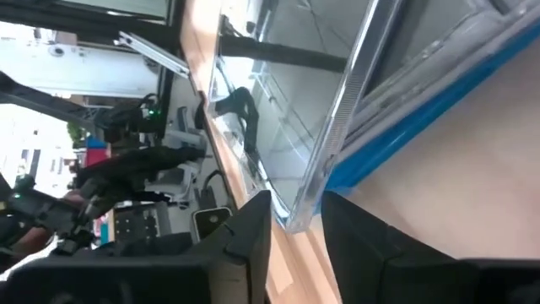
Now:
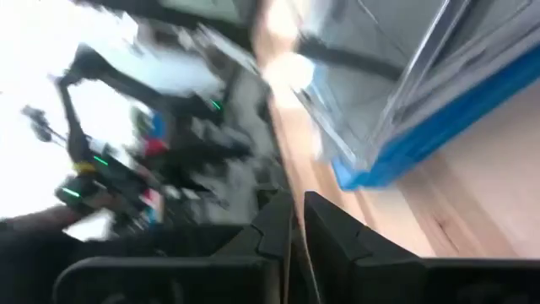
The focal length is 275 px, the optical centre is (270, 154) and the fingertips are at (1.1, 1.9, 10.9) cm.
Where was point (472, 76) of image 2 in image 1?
[396, 113]
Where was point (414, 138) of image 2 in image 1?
[352, 163]
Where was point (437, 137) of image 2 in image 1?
[371, 161]
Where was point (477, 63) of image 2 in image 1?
[396, 102]
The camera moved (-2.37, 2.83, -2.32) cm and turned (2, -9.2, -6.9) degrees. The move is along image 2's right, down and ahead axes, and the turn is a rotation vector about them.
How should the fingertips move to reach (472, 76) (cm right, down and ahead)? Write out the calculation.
Same point in image 1: (396, 113)
Lens distortion: small
With the camera's turn undone = (396, 113) rotated by (-2, 9.2, 6.9) degrees = (457, 139)
Parallax in y = 139 - 76 = 63 px
Pixels from centre = 139 - 154 = -15 px
Depth = (focal length * move down - pixels from centre * move ahead) / parallax = (275 * 2.83 - (-15) * (-2.32)) / 63 = (778.25 - 34.8) / 63 = 743.45 / 63 = 11.8 cm
Right of the camera = (x - centre x) * depth / focal length = (472 - 270) * 11.8 / 275 = 8.7 cm
Down from the camera = (y - centre y) * depth / focal length = (76 - 154) * 11.8 / 275 = -3.3 cm
From the fingertips = (right, down, depth) - fingertips = (8.7, -3.3, 11.8) - (1.1, 1.9, 10.9) = (7.6, -5.2, 0.9) cm
Would the fingertips close on that exact spot? no
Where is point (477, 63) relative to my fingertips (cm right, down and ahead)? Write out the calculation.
Same point in image 1: (396, 102)
Lens distortion: small
With the camera's turn undone = (396, 102) rotated by (-2, 9.2, 6.9) degrees = (459, 127)
Parallax in y = 127 - 63 = 64 px
Pixels from centre = 127 - 154 = -27 px
Depth = (focal length * move down - pixels from centre * move ahead) / parallax = (275 * 2.83 - (-27) * (-2.32)) / 64 = (778.25 - 62.64) / 64 = 715.61 / 64 = 11.2 cm
Right of the camera = (x - centre x) * depth / focal length = (477 - 270) * 11.2 / 275 = 8.4 cm
Down from the camera = (y - centre y) * depth / focal length = (63 - 154) * 11.2 / 275 = -3.7 cm
From the fingertips = (right, down, depth) - fingertips = (8.4, -3.7, 11.2) - (1.1, 1.9, 10.9) = (7.3, -5.6, 0.3) cm
Would the fingertips close on that exact spot? no
